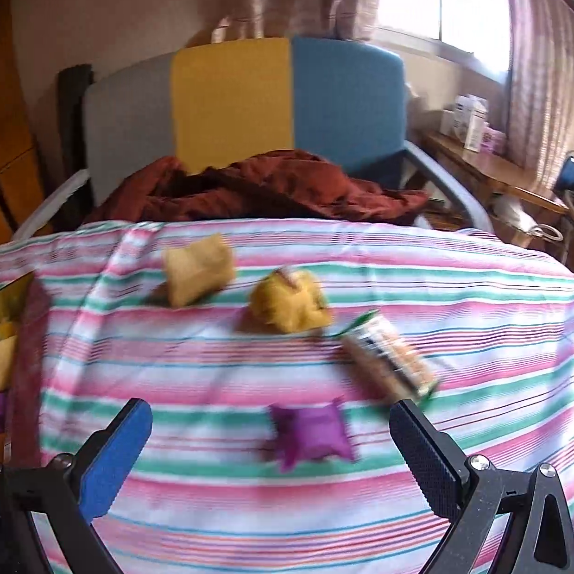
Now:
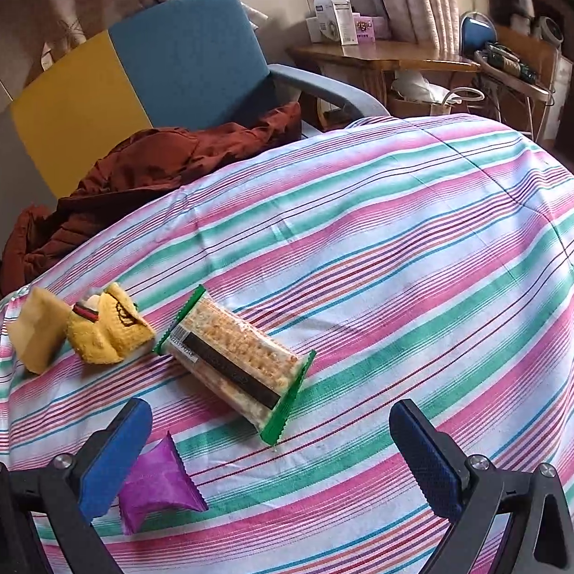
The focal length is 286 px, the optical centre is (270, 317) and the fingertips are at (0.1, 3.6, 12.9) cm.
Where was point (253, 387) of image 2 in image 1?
[411, 384]
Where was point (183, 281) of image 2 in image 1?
[351, 297]
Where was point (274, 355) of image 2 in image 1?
[424, 370]
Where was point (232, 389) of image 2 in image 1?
[396, 383]
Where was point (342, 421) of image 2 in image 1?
[447, 425]
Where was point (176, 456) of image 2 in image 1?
[339, 420]
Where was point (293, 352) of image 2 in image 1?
[433, 373]
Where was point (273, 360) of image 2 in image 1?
[423, 373]
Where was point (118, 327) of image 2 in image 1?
[310, 307]
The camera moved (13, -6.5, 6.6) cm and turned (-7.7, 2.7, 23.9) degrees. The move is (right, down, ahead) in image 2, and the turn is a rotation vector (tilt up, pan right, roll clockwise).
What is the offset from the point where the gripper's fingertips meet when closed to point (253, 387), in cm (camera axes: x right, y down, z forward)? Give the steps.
Match in image 1: (411, 384)
Lens distortion: too large to triangulate
Depth by eye ≈ 16.6 cm
Right of the camera = (x − centre x) × depth ÷ focal length = (253 − 270) × 16.6 ÷ 286 = -1.0 cm
Down from the camera = (y − centre y) × depth ÷ focal length = (387 − 317) × 16.6 ÷ 286 = 4.1 cm
Offset = (right, down, depth) − fingertips = (-1.0, 4.1, 16.6) − (0.1, 3.6, 12.9) = (-1.1, 0.5, 3.7) cm
Between the fingers? no
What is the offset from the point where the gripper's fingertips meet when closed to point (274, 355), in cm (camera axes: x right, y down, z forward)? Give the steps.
Match in image 1: (424, 370)
Lens distortion: too large to triangulate
Depth by eye ≈ 17.3 cm
Right of the camera = (x − centre x) × depth ÷ focal length = (274 − 270) × 17.3 ÷ 286 = 0.2 cm
Down from the camera = (y − centre y) × depth ÷ focal length = (355 − 317) × 17.3 ÷ 286 = 2.3 cm
Offset = (right, down, depth) − fingertips = (0.2, 2.3, 17.3) − (0.1, 3.6, 12.9) = (0.1, -1.3, 4.4) cm
Between the fingers? no
